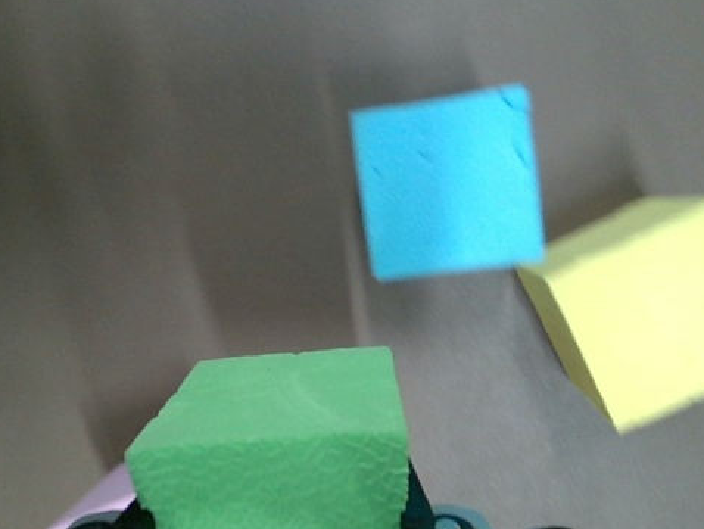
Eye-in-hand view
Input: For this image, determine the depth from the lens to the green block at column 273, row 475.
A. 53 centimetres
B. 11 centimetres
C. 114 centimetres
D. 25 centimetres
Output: B.
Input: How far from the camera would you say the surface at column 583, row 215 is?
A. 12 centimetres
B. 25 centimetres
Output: B.
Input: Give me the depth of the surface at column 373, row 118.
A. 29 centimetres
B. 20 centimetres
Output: B.
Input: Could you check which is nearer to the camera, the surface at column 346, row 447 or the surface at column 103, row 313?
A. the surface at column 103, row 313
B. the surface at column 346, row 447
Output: B.
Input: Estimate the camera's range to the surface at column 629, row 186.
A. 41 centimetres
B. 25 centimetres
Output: B.
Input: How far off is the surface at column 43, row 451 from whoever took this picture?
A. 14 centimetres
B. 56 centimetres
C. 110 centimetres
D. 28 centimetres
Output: D.
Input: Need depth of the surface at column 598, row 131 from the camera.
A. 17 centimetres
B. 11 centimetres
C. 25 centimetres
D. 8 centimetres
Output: C.
